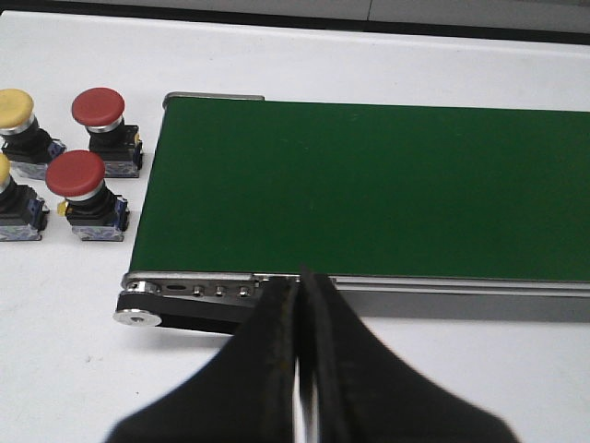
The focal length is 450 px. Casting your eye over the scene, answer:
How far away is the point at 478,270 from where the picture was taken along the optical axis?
0.289 metres

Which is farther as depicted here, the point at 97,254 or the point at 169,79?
the point at 169,79

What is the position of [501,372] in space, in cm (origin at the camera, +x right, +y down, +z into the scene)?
(14.6, 12.2, 32.4)

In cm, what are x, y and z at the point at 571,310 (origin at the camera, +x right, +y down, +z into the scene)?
(21.2, 8.4, 35.1)

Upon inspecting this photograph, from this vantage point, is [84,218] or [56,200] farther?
[56,200]

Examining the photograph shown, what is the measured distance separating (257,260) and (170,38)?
0.328 meters

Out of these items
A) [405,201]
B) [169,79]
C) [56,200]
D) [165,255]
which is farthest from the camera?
[169,79]

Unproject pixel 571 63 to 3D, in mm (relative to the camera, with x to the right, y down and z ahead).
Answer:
(310, -155, 513)

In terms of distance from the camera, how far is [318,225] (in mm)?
302

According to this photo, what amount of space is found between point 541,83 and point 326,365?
516 millimetres

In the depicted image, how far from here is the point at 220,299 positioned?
0.945ft

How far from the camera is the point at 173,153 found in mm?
329

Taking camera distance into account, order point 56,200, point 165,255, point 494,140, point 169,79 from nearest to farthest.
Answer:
point 165,255, point 494,140, point 56,200, point 169,79

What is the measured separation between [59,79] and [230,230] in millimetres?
289

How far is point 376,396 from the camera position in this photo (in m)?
0.063

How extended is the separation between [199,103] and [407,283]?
207 millimetres

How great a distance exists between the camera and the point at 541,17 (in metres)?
0.514

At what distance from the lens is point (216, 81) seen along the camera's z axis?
0.469m

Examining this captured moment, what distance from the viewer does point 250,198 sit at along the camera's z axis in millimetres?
311

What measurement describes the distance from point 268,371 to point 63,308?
0.313 meters

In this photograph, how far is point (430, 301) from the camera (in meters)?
0.351

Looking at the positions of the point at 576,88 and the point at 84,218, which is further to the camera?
the point at 576,88

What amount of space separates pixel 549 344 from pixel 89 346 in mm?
332
